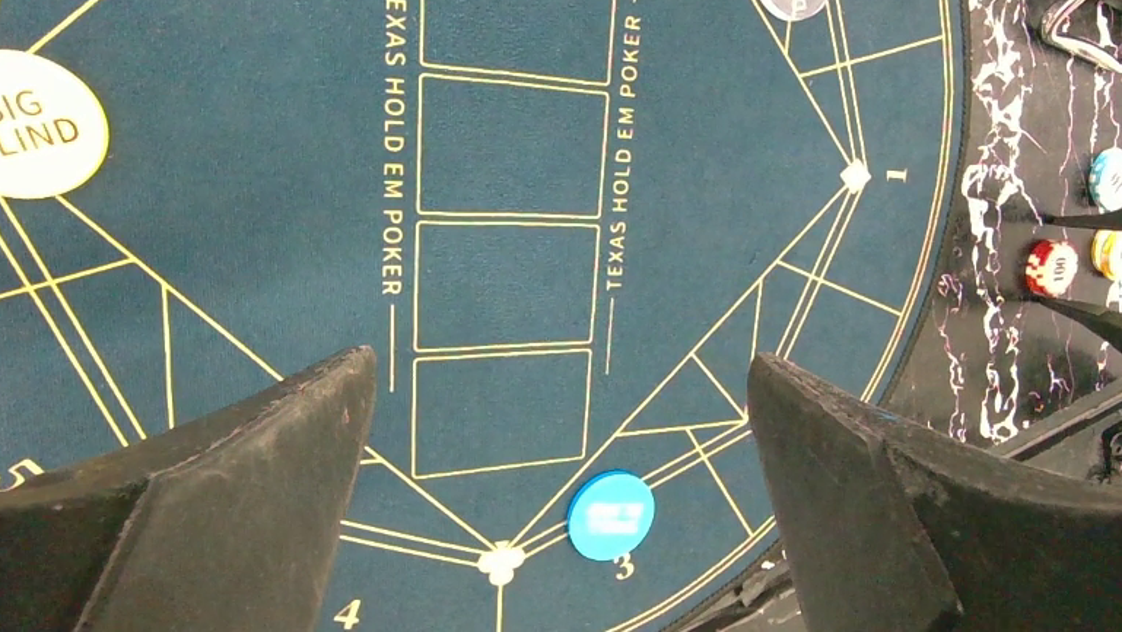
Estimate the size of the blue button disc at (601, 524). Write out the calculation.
Real size: about 5.0 cm
Edge pixels: (577, 549), (644, 482)
Size in the image = sqrt((644 - 577)^2 + (549 - 482)^2) = 95 px
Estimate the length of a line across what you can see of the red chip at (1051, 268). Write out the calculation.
Real size: about 3.8 cm
Edge pixels: (1048, 295), (1055, 241)
Size in the image = sqrt((1055 - 1048)^2 + (295 - 241)^2) = 54 px
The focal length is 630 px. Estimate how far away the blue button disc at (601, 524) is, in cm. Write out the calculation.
Depth = focal length * real size / size in the image = 630 * 5.0 / 95 = 33.2 cm
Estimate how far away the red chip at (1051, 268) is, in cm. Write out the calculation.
Depth = focal length * real size / size in the image = 630 * 3.8 / 54 = 44.3 cm
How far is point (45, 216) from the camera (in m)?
0.229
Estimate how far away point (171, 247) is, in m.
0.246
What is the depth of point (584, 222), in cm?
30.8
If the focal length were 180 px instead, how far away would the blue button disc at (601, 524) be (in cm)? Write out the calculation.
Depth = focal length * real size / size in the image = 180 * 5.0 / 95 = 9.5 cm
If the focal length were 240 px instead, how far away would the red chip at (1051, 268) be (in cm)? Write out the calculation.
Depth = focal length * real size / size in the image = 240 * 3.8 / 54 = 16.9 cm
